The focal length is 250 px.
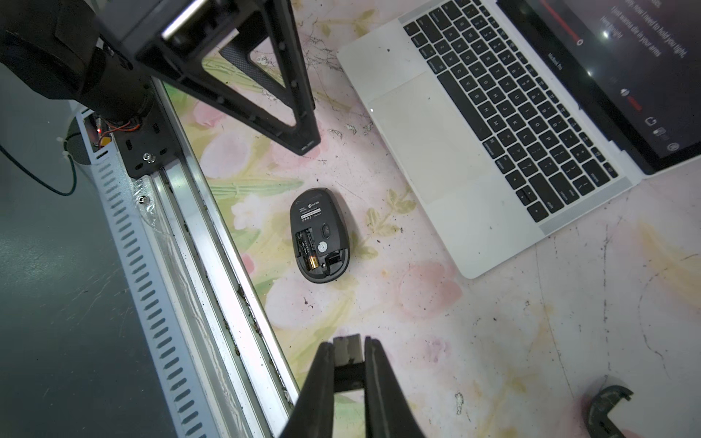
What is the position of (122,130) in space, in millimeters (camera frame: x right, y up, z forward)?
(-296, 103, 321)

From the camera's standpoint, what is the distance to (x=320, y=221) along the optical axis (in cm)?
25.8

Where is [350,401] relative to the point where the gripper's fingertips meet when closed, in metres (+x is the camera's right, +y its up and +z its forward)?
(0.003, -0.127, 0.154)

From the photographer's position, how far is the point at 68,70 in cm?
24.3

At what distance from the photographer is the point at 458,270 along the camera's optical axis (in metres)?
0.263

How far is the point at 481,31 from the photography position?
1.005ft

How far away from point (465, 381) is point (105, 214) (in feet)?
1.503

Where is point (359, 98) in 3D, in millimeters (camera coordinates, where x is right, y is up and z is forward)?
(15, 139, 314)

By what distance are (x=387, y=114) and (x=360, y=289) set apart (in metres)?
0.195

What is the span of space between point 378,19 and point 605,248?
0.368 metres

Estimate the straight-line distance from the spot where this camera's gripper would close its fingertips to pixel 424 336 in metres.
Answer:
0.190

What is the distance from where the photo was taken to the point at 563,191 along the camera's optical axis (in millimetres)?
260

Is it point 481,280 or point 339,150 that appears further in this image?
point 339,150

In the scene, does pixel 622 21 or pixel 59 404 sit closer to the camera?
pixel 622 21

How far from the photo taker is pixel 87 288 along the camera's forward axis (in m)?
0.294

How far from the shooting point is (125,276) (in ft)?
0.961

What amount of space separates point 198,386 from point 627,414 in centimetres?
41.9

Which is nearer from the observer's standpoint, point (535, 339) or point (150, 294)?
point (535, 339)

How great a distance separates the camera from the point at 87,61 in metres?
0.256

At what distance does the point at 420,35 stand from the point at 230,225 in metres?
0.327

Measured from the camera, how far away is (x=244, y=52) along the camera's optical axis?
0.191 m

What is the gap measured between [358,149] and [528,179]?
0.191m

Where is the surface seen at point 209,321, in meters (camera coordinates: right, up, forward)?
(-0.155, -0.113, 0.277)

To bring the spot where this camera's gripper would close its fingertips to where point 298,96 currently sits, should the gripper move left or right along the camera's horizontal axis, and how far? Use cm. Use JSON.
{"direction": "left", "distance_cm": 2.5}

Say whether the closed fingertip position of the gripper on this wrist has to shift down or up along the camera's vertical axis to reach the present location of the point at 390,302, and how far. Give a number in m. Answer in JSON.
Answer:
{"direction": "down", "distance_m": 0.038}
